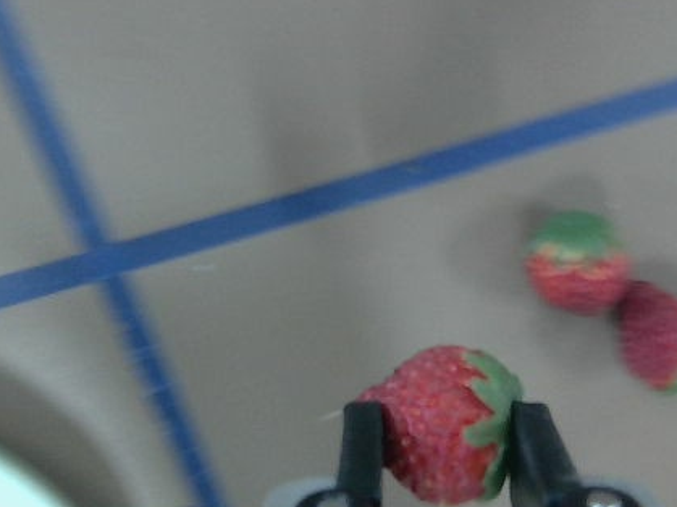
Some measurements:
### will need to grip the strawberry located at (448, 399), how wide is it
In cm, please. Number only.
2.5

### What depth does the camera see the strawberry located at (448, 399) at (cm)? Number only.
14.7

